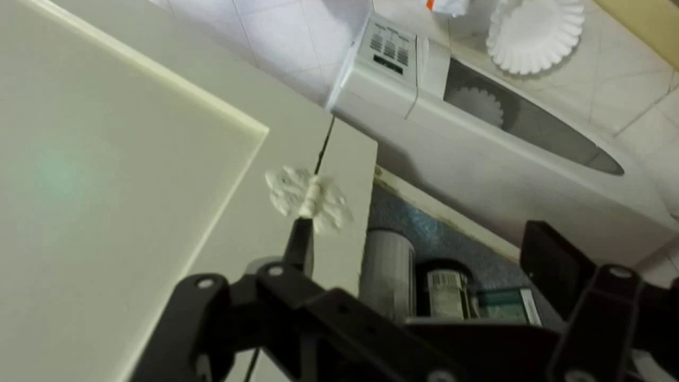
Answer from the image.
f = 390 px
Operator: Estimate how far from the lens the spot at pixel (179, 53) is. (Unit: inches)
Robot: 10.7
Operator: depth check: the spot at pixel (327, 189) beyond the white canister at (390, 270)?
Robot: No.
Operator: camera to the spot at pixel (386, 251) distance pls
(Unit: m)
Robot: 0.376
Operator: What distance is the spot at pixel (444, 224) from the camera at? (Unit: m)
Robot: 0.381
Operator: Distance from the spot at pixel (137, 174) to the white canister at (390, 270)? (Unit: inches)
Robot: 9.2
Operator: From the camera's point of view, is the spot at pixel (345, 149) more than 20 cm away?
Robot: Yes.
